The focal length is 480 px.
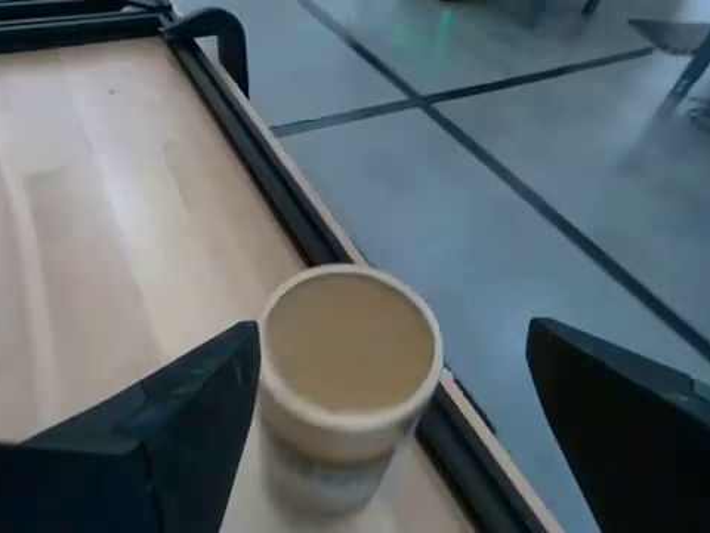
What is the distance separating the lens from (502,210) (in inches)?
66.76

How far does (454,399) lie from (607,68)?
2984 mm

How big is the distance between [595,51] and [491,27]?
60.7cm

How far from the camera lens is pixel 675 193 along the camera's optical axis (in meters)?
1.91

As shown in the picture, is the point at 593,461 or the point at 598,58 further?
the point at 598,58

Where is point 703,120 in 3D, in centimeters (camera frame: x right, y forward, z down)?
(169.3, 236.4, -70.8)

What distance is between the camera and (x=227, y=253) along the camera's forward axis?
0.31m

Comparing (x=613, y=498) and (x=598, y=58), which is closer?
(x=613, y=498)

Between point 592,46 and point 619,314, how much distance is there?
83.00 inches

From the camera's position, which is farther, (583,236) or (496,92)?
(496,92)

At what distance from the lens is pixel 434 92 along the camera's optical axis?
2234 millimetres

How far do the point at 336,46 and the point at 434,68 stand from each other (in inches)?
19.90

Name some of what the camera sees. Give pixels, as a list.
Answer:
- tan-topped jar (348, 376)

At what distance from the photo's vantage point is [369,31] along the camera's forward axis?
2615 mm

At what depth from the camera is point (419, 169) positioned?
71.07 inches

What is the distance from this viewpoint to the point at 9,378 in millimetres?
239

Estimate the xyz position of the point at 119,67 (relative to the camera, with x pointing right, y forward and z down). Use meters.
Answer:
(-0.226, 0.455, -0.191)

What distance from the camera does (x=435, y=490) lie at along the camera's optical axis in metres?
0.23
